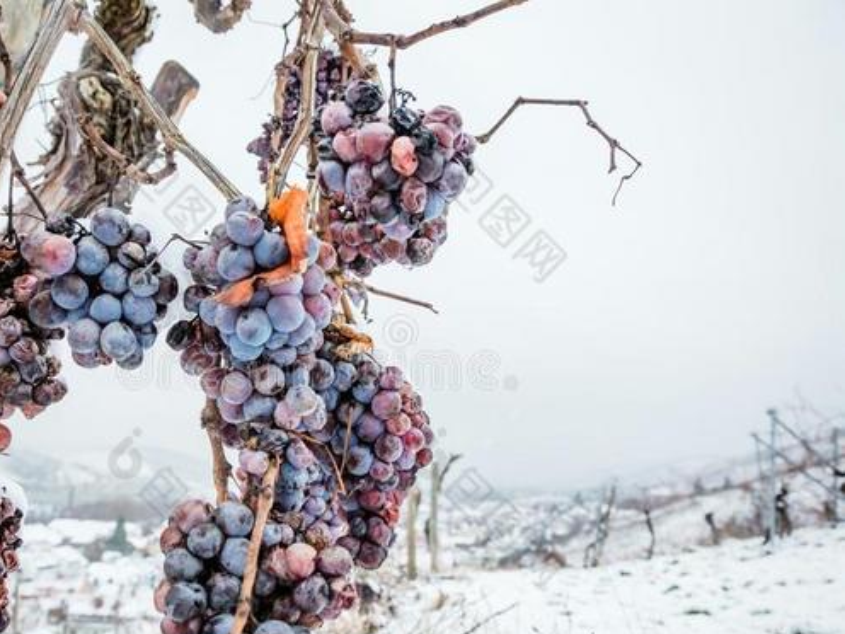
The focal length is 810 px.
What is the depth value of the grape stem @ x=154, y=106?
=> 37.2cm or so.
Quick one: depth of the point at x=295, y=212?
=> That's 28.2cm.
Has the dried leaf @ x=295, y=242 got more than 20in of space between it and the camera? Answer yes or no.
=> No.
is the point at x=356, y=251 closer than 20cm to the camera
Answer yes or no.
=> No.
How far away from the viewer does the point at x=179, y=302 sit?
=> Roughly 31.9cm.
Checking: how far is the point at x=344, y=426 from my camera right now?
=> It's about 35.9cm away.
